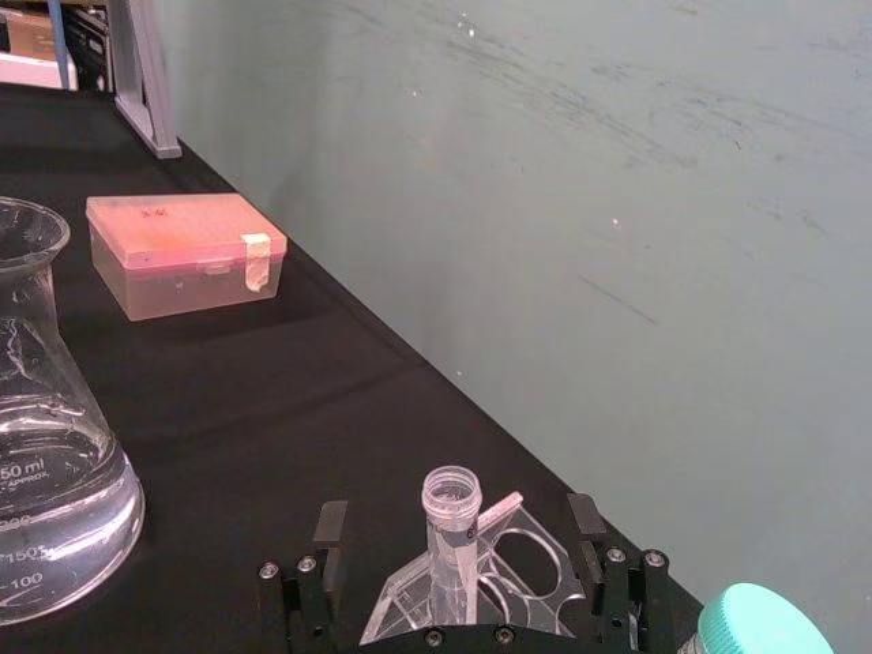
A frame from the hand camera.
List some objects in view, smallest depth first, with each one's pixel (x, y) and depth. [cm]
- bottle with turquoise cap: [748, 617]; 15.6 cm
- clear plastic tube: [451, 495]; 16.9 cm
- glass flask: [72, 502]; 20.0 cm
- pink plastic box: [165, 255]; 35.3 cm
- gray metal frame: [141, 82]; 63.8 cm
- brown cardboard box: [30, 36]; 134.3 cm

